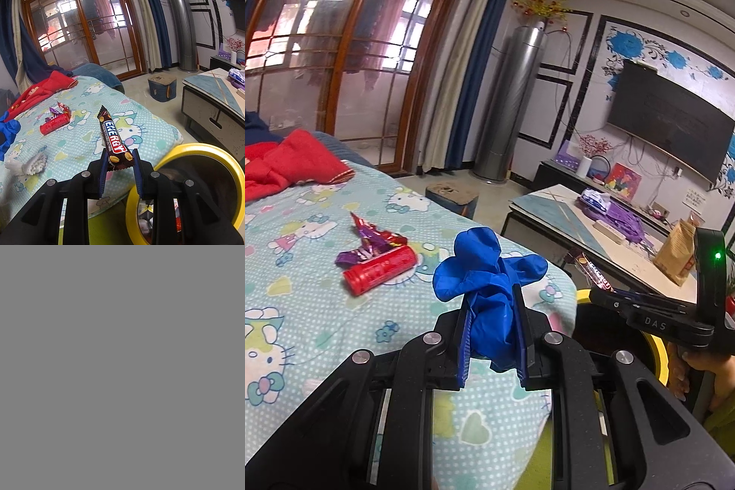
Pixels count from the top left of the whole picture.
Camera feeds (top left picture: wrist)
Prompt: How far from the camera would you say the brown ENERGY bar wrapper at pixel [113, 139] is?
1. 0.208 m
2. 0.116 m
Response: 2.

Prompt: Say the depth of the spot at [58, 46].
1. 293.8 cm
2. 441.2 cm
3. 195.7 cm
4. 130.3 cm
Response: 4.

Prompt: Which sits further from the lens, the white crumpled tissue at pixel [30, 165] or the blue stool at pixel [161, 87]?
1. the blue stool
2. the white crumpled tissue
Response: 1.

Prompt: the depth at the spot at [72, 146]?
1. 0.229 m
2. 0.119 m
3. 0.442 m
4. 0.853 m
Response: 1.

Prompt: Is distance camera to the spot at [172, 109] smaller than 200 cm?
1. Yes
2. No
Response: 1.

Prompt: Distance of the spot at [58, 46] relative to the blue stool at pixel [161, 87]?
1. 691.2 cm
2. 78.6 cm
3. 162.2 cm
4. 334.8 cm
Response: 3.

